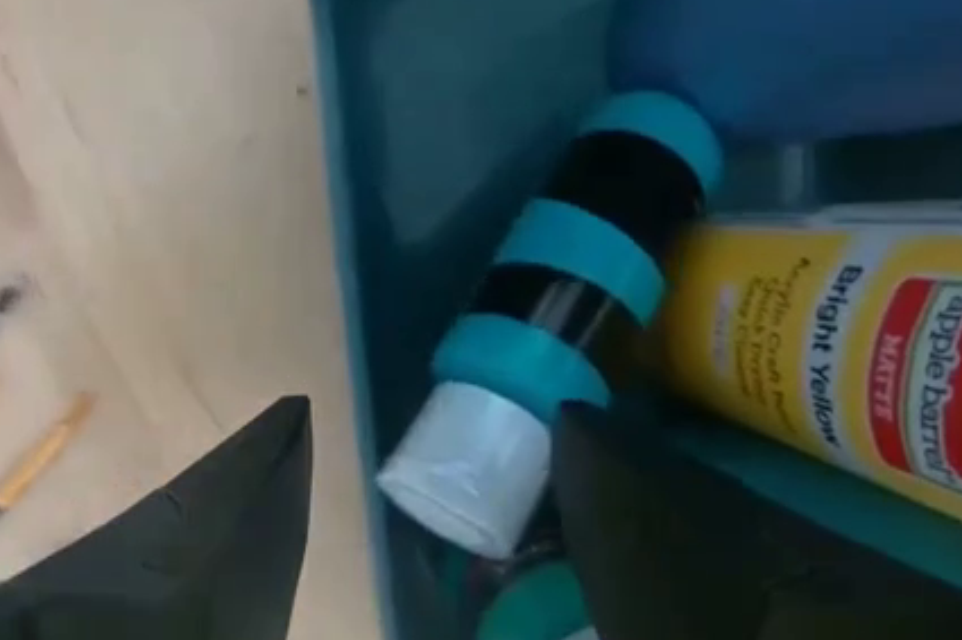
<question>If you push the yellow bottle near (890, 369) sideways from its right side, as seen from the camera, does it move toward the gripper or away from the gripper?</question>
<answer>Toward the gripper</answer>
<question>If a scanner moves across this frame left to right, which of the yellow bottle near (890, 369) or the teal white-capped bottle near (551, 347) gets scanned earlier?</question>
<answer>The teal white-capped bottle</answer>
